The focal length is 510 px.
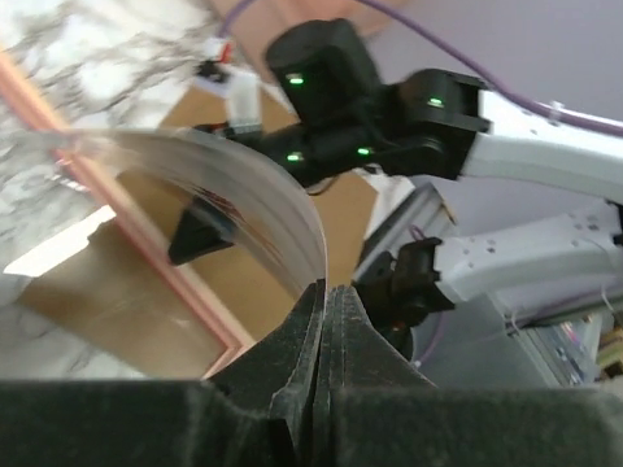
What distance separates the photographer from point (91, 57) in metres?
0.556

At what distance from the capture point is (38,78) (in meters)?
0.511

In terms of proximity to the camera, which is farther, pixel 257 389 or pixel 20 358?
pixel 20 358

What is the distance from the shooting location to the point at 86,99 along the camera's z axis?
1.757 ft

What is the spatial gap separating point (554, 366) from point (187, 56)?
2.760 feet

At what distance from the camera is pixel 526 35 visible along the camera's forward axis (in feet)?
2.252

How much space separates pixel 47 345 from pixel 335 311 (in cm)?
39.8

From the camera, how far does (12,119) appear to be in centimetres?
48.2

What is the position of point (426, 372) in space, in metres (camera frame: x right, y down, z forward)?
(0.167, 0.202, 0.724)

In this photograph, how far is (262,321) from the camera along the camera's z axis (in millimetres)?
570

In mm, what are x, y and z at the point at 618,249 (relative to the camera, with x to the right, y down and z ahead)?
(280, 15, 439)

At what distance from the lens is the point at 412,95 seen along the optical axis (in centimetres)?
38.2

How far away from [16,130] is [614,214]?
0.561m

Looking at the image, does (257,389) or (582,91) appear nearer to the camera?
(257,389)

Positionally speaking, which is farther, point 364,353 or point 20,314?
point 20,314

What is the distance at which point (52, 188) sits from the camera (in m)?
0.483

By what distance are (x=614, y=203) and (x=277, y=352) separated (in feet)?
1.373

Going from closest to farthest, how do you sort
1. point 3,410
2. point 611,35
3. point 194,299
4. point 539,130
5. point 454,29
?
1. point 3,410
2. point 539,130
3. point 194,299
4. point 611,35
5. point 454,29

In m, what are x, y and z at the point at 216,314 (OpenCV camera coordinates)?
(-0.095, 0.081, 0.520)

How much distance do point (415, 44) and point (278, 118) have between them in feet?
0.837

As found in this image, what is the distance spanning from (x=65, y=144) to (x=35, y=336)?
18.0 centimetres

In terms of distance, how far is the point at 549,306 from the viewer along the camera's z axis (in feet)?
2.812

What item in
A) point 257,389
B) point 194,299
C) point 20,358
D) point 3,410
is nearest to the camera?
point 3,410
